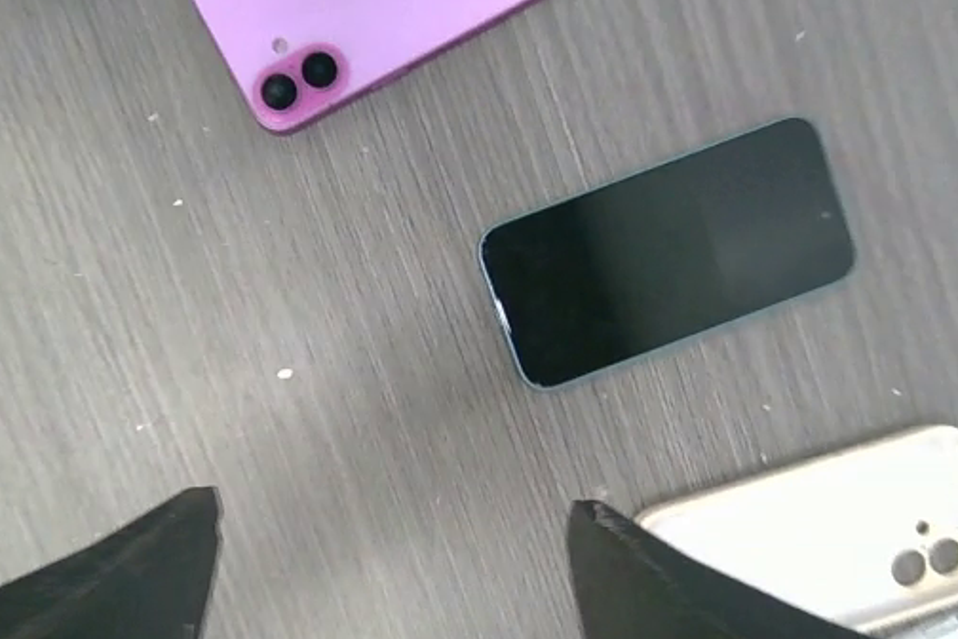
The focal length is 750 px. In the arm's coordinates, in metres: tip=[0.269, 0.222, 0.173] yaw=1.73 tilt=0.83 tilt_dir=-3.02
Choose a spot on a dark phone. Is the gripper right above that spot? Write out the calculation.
Dark phone: pixel (702, 240)
Where the gripper would land: (378, 450)
Gap right in the image: about 0.129 m
Gap up in the image: about 0.087 m
Image right, in the arm's axes = (cos(yaw), sin(yaw)) = (cos(1.73), sin(1.73)) = (-0.159, 0.987)
Image up, in the arm's axes = (-sin(yaw), cos(yaw)) = (-0.987, -0.159)
Move = gap right * image right + gap up * image up = 0.129 * (-0.159, 0.987) + 0.087 * (-0.987, -0.159) = (-0.106, 0.113) m
Goal = tip + move = (0.269, 0.222) + (-0.106, 0.113) = (0.163, 0.335) m
Distance to move = sqrt((-0.106)^2 + 0.113^2) = 0.155 m
Lined up (within 0.02 m)? 0.155 >= 0.02, so no
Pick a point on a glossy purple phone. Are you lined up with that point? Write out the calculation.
Glossy purple phone: pixel (310, 40)
Where the gripper would land: (378, 450)
Gap right in the image: about -0.028 m
Gap up in the image: about 0.160 m
Image right, in the arm's axes = (cos(yaw), sin(yaw)) = (cos(1.73), sin(1.73)) = (-0.159, 0.987)
Image up, in the arm's axes = (-sin(yaw), cos(yaw)) = (-0.987, -0.159)
Move = gap right * image right + gap up * image up = -0.028 * (-0.159, 0.987) + 0.160 * (-0.987, -0.159) = (-0.153, -0.053) m
Goal = tip + move = (0.269, 0.222) + (-0.153, -0.053) = (0.116, 0.169) m
Distance to move = sqrt((-0.153)^2 + (-0.053)^2) = 0.162 m
Lined up (within 0.02 m)? 0.162 >= 0.02, so no
